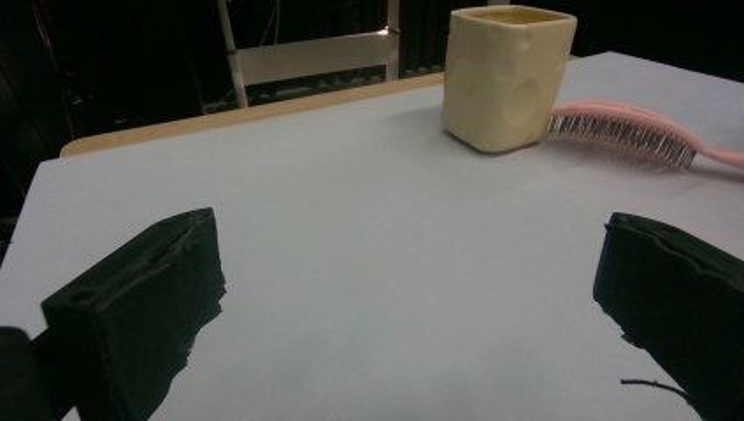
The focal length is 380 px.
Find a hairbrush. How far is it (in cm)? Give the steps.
Location: (616, 123)
Opposite edges: (644, 153), (654, 114)
Size in pixels = √((654 − 644)² + (153 − 114)²) = 40 px
Real size ≈ 3.4 cm
Depth = focal length × real size / size in pixels = 380 × 3.4 / 40 = 32.3 cm
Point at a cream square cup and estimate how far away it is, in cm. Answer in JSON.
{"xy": [509, 42], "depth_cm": 28.8}
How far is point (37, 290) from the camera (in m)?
0.223
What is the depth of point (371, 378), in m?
0.178
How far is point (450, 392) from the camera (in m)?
0.172
